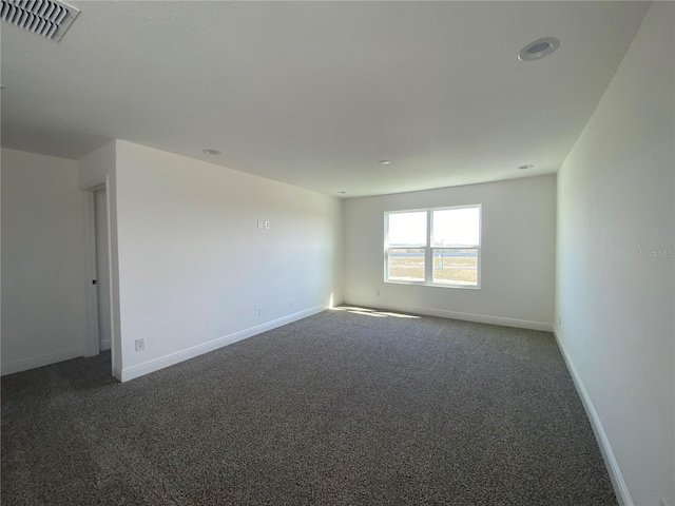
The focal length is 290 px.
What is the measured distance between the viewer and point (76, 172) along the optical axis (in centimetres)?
350

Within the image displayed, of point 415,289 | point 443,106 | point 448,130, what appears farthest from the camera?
point 415,289

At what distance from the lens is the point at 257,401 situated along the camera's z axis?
2.52m

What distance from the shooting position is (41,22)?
1.34 m

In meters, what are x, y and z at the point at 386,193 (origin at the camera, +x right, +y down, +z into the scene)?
(0.98, -1.19, 5.74)

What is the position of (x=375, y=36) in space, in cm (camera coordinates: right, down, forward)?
(19, -108, 143)

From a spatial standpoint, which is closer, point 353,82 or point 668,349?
point 668,349

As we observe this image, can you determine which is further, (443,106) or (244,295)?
(244,295)

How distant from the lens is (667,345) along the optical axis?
3.70 ft

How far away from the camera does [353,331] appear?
4.48 m

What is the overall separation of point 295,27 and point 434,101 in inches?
45.3

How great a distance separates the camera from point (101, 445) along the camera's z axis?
1.96 metres

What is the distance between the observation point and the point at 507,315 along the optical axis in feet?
15.4

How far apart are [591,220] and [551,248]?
2.40m

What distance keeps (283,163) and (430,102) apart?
2065 millimetres

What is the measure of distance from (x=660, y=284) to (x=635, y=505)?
1.05 m

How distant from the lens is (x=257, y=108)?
7.11 ft

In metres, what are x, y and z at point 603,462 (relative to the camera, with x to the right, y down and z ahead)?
(1.63, 1.28, 1.77)

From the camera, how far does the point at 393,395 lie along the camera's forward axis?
8.55 feet

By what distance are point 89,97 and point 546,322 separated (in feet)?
19.3

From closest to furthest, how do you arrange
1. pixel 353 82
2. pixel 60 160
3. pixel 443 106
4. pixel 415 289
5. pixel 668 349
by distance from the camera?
pixel 668 349
pixel 353 82
pixel 443 106
pixel 60 160
pixel 415 289

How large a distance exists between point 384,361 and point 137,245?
2.97 m
